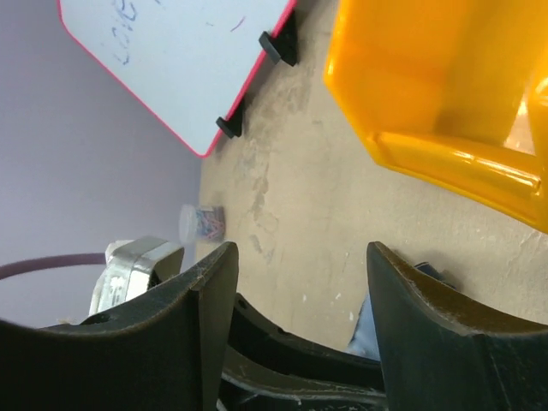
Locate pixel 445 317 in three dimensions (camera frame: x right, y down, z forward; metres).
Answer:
(0.035, 0.022, 0.071)

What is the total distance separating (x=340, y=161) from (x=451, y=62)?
0.409ft

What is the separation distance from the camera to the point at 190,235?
1.808ft

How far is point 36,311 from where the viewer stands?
0.652 m

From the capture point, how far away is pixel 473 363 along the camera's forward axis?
52 mm

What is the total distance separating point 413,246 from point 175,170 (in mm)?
581

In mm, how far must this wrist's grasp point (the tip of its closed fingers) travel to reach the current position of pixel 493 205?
83

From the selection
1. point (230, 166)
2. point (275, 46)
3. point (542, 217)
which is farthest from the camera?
point (230, 166)

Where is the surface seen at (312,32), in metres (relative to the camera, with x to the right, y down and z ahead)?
(0.038, -0.168, 0.360)

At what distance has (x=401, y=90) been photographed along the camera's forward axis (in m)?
0.195

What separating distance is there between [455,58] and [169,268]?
7.59 inches

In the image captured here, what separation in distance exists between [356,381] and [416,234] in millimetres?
97

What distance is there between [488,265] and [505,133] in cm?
6.7

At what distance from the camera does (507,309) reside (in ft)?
0.559

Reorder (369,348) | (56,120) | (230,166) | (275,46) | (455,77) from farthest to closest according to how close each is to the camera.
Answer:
1. (56,120)
2. (230,166)
3. (275,46)
4. (369,348)
5. (455,77)

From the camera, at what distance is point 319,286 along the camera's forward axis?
323mm

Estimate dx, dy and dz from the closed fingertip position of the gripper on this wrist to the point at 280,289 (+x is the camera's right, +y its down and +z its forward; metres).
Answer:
(-0.004, 0.071, 0.242)

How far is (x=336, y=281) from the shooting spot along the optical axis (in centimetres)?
30.0

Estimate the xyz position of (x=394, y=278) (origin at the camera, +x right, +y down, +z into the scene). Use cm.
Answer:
(3.3, 2.0, 10.0)

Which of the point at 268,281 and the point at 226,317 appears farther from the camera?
the point at 268,281

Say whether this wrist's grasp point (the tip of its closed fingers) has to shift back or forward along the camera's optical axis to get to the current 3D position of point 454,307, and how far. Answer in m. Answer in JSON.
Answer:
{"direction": "back", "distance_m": 0.071}

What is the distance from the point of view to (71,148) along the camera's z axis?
66.0 centimetres

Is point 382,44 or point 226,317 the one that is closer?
point 226,317

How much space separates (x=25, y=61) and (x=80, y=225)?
27.6 cm

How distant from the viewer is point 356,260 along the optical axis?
27.9cm

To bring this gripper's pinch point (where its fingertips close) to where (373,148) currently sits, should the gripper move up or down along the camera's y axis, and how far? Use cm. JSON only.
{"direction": "up", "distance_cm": 4.9}

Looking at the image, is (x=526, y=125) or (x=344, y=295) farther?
(x=344, y=295)
